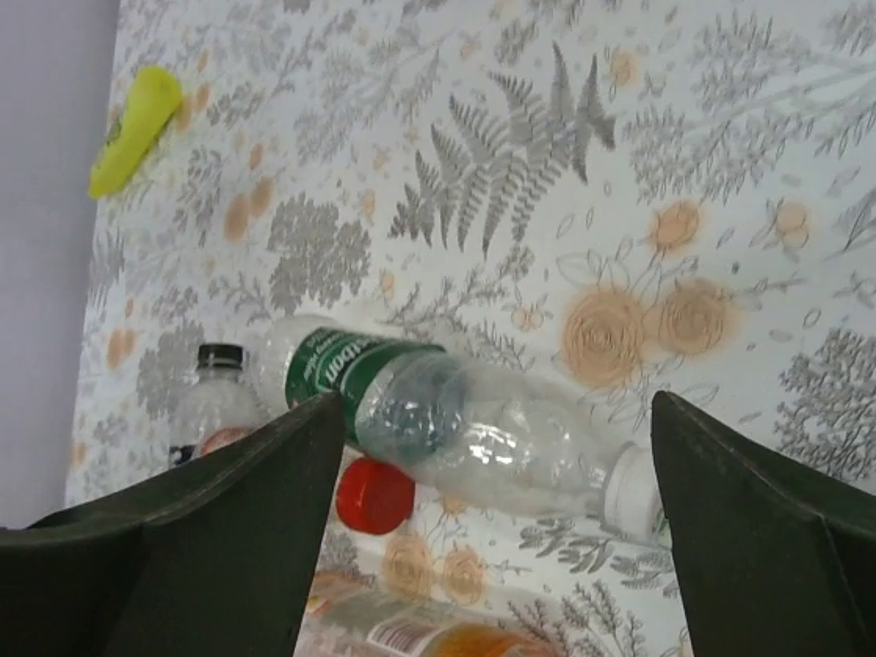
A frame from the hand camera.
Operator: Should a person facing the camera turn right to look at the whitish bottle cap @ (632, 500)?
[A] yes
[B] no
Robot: B
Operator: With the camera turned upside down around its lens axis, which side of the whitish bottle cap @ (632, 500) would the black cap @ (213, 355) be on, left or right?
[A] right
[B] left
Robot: A
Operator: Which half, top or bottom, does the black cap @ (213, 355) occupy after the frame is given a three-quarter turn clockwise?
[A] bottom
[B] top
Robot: A
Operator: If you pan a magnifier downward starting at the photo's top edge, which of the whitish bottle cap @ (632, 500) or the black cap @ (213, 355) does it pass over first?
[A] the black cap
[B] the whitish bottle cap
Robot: A
